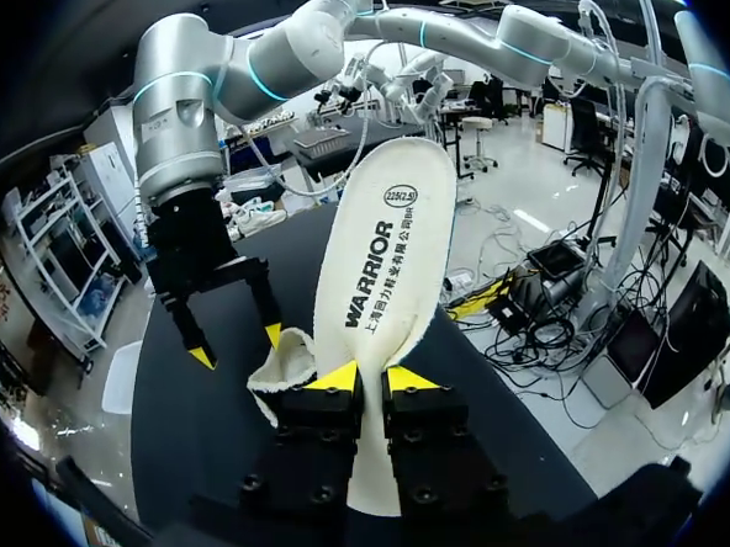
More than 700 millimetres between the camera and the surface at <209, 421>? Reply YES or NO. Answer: NO.
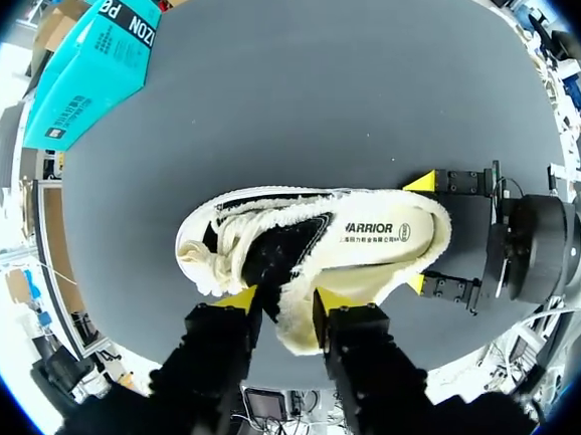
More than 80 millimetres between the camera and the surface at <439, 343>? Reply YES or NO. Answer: YES.
